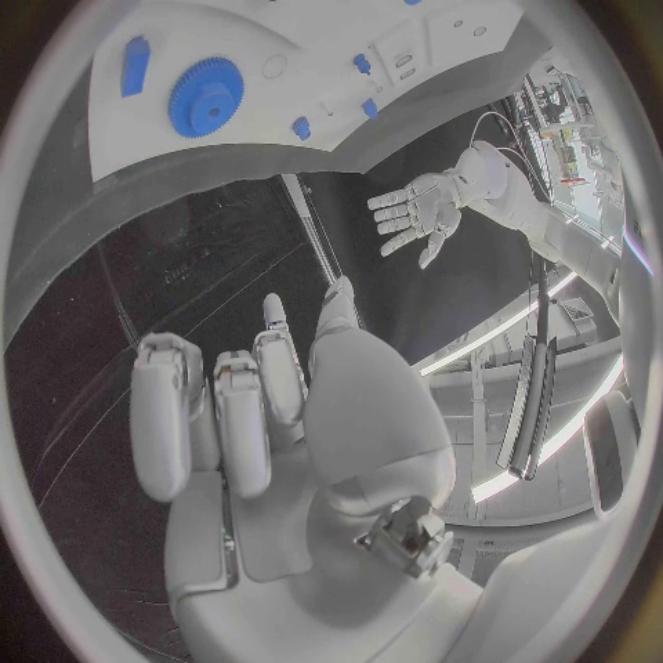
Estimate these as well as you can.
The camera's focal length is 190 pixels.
In terms of distance to the camera, between the spot at pixel (245, 293) and the spot at pixel (289, 305) the larger belongs to the spot at pixel (289, 305).
In terms of distance to the camera, between the spot at pixel (348, 225) and the spot at pixel (234, 209) the larger belongs to the spot at pixel (348, 225).
In this image, the depth of the spot at pixel (249, 315) is roughly 69.1 cm.
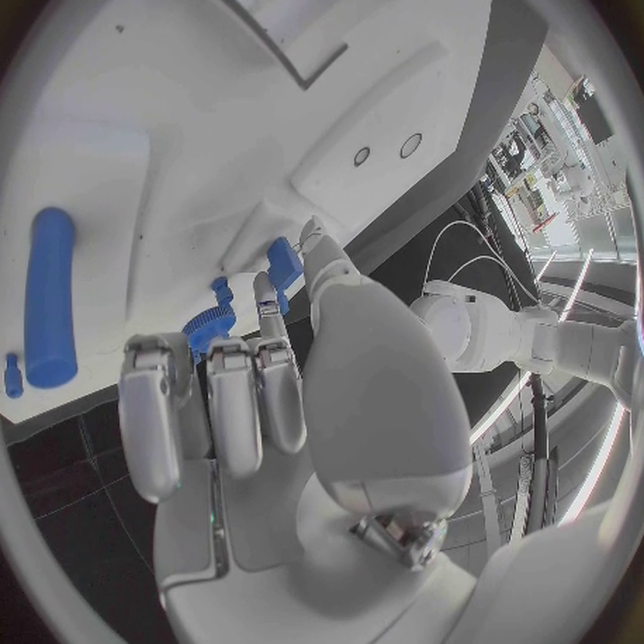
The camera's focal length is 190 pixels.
In terms of distance to the camera, between the spot at pixel (383, 217) and the small blue gear seen at (203, 326) the larger belongs to the spot at pixel (383, 217).
In terms of distance to the camera, between the spot at pixel (357, 170) and the spot at pixel (436, 156) the larger belongs to the spot at pixel (436, 156).
In this image, the depth of the spot at pixel (190, 214) is roughly 7.4 cm.
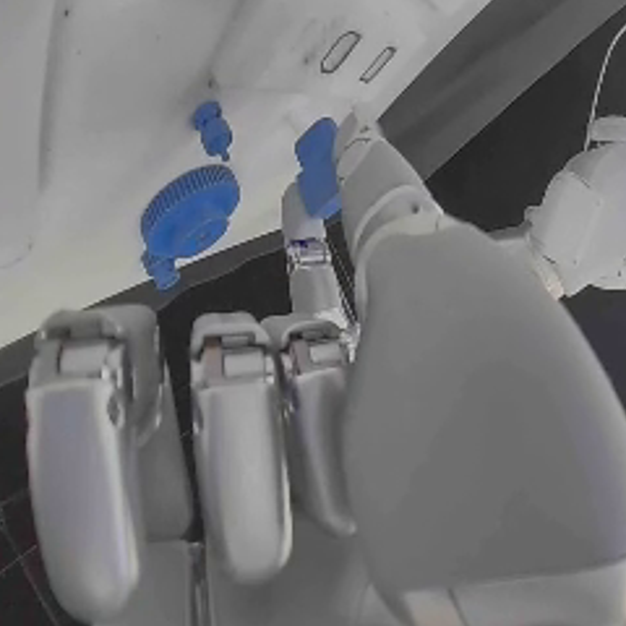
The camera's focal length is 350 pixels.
In terms of distance to the camera, between the blue toothed wheel seen at (189, 209) and the spot at pixel (202, 58) the larger belongs to the blue toothed wheel seen at (189, 209).
In terms of distance to the camera, between the spot at pixel (259, 121) and the spot at pixel (470, 97) the larger belongs to the spot at pixel (470, 97).
In this image, the depth of the spot at pixel (238, 157) is roughly 20.1 cm.
